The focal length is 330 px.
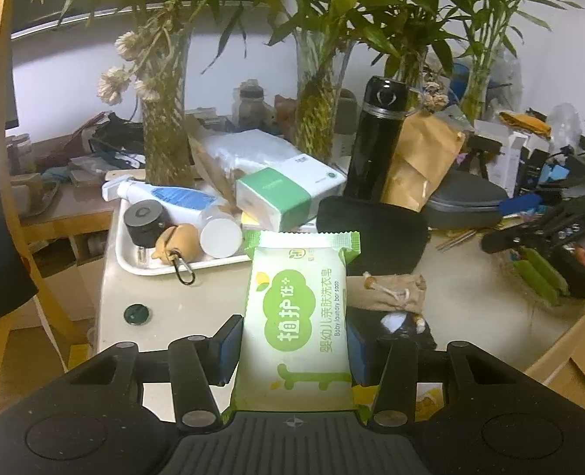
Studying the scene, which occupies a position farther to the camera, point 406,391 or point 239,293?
point 239,293

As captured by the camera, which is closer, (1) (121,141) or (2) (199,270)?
(2) (199,270)

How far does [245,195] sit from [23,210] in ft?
1.964

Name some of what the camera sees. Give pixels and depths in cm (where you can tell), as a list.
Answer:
- wooden chair [14,236]
- white tray [144,262]: 39.9 cm
- pouch [393,290]: 29.9 cm

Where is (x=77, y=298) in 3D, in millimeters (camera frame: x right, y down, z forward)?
(-585, 160, 728)

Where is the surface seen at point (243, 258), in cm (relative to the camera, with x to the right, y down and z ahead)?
(-6.3, 2.6, 41.2)

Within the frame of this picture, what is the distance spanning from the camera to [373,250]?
0.357m

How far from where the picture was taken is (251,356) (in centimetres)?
11.9

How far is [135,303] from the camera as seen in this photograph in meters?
0.349

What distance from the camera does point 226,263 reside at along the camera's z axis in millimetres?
401

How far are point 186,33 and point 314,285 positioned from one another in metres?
0.445

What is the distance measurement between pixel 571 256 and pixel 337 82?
0.525 metres

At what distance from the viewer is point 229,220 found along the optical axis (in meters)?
0.389

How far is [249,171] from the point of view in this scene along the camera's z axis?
1.652 feet

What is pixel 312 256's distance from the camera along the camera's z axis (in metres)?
0.148

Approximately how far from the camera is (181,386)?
0.232ft

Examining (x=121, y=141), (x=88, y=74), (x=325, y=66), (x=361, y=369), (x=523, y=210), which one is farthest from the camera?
(x=88, y=74)

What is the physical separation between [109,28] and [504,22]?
3.526ft
